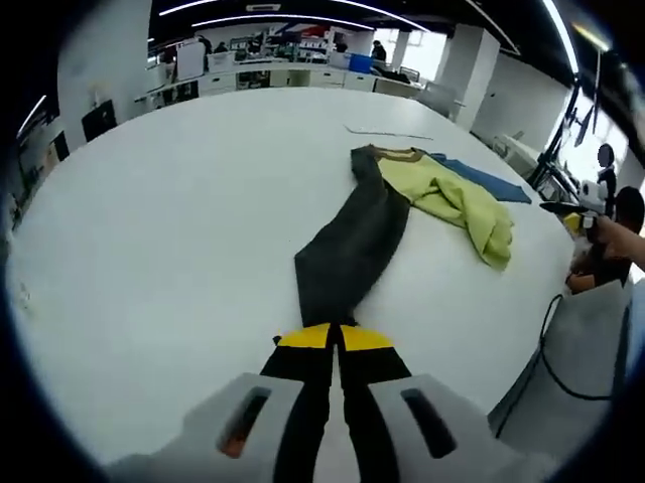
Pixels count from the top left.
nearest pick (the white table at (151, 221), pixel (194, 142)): the white table at (151, 221)
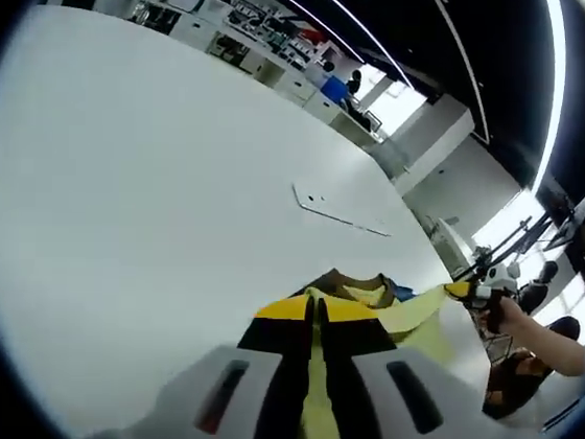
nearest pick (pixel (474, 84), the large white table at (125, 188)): the large white table at (125, 188)
